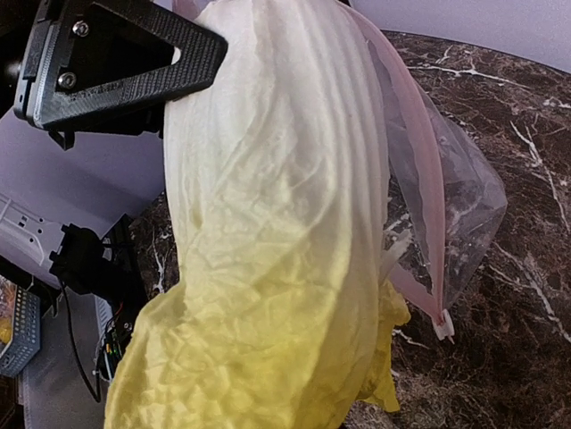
<question>Is the distance from the camera to the spot at pixel (99,289) greater than the distance to the spot at pixel (301,29)? Yes or no?</question>
<answer>yes</answer>
<question>Is the distance from the camera to the spot at pixel (471,113) greater than the distance to the spot at pixel (154,149)? Yes or no?</question>
<answer>no</answer>
<question>Is the distance from the camera to the spot at pixel (501,413) greater than the distance to the spot at pixel (327,280)? Yes or no?</question>
<answer>yes</answer>
<question>Work out how far the spot at pixel (301,29) is from the spot at pixel (501,413). (Unit: m) Round it.</question>
<answer>0.29</answer>
<question>Measure the spot at pixel (99,289) to the spot at pixel (327,280), straight line. (Unit: m) Round it.</question>
<answer>0.46</answer>
<question>Would you say the spot at pixel (151,20) lies more than 0.037 m from where the camera is? Yes or no?</question>
<answer>yes</answer>
<question>Tell me how far it is between the spot at pixel (151,20) and the spot at pixel (154,149). (Unit: m) Round it.</question>
<answer>0.55</answer>
